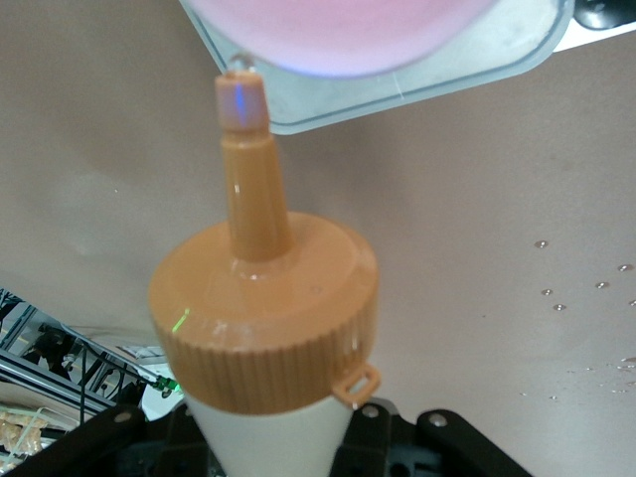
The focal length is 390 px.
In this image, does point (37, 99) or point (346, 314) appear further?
point (37, 99)

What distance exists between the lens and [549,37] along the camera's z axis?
0.497 feet

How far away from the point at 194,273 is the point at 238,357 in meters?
0.03

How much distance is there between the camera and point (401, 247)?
1.053ft

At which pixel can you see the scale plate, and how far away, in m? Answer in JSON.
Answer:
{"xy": [448, 83], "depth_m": 0.172}

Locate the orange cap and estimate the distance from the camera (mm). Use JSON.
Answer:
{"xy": [263, 318], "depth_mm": 79}

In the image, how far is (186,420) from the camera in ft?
0.37

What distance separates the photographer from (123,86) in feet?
0.80

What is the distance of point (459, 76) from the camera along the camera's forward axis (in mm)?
168

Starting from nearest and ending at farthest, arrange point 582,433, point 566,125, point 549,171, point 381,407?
point 381,407 < point 566,125 < point 549,171 < point 582,433

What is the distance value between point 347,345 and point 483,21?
14.1cm

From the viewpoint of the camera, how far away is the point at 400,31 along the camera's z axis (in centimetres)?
15.7

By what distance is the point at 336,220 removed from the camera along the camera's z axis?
1.008 feet

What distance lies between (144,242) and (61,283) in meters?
0.20

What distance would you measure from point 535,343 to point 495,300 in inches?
3.82

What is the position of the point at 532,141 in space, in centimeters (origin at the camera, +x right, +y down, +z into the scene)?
(12.6, -5.9, 22.7)

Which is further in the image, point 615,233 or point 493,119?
point 615,233

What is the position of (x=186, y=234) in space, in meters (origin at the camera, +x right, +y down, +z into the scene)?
(-0.124, -0.006, 0.355)

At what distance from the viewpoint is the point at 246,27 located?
0.17 meters
